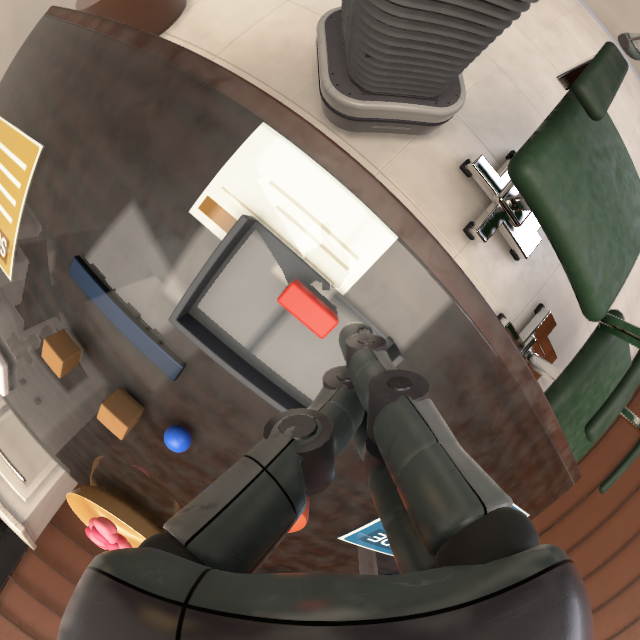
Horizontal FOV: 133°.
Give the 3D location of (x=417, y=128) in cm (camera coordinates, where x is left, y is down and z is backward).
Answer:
(-33.9, -66.6, -75.9)

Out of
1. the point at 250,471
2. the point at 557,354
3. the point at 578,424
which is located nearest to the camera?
the point at 250,471

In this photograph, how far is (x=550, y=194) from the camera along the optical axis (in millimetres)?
402

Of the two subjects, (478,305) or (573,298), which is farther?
(573,298)

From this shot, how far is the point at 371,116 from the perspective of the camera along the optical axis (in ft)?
2.262

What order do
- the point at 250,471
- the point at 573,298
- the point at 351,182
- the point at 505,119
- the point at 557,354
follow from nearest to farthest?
the point at 250,471 → the point at 351,182 → the point at 505,119 → the point at 573,298 → the point at 557,354

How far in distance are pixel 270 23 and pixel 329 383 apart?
1451 mm

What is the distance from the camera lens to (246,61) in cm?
75.7

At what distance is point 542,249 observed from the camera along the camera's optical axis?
96.8 cm

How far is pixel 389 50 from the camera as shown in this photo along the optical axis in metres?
0.385

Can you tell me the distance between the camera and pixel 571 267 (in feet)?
1.545

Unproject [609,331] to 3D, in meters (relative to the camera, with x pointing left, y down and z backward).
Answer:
(-0.847, 0.034, -0.488)

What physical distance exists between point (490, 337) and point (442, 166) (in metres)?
0.908

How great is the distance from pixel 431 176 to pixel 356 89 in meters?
0.458

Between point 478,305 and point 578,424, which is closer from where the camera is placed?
point 478,305

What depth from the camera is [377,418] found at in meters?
0.068

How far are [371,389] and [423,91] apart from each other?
0.896 m

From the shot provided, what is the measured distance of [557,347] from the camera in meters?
1.117

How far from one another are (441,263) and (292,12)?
1.374m

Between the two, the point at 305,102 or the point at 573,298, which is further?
the point at 573,298

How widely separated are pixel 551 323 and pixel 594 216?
768mm

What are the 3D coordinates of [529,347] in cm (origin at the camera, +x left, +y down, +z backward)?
(-94.3, 12.4, -99.1)

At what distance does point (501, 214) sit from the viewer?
0.854 meters
